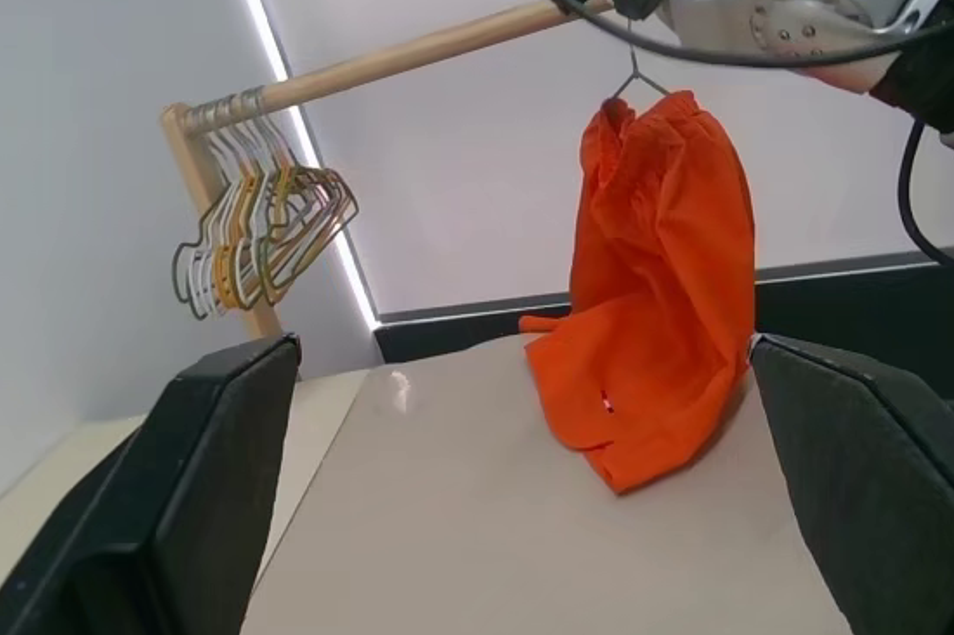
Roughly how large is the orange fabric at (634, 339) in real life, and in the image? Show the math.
Actual size ≈ 25.4 cm
Opposite edges: (592, 464), (711, 116)
Apparent size = √((711 − 592)² + (464 − 116)²) = 368 px
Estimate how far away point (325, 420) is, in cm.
66.6
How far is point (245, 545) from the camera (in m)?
0.079
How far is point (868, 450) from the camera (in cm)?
7.6
